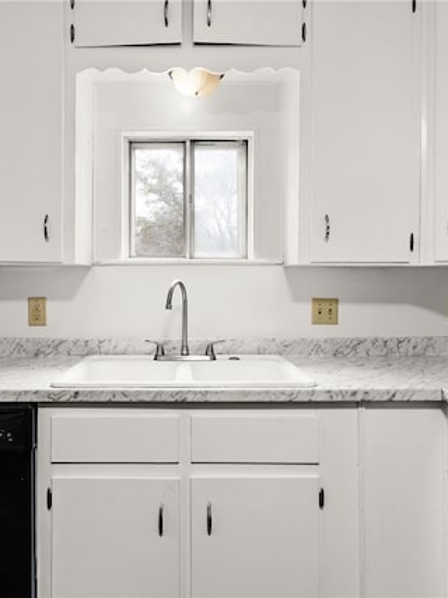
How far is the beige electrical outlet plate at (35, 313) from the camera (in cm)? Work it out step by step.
Opposite edges: (37, 296), (37, 327)
True size ≈ 12.2 cm
Size in the image = 327 − 296 = 31 px
Focal length ≈ 580 px
Distance from the camera = focal length × true size / size in the image = 580 × 12.2 / 31 = 228.3 cm
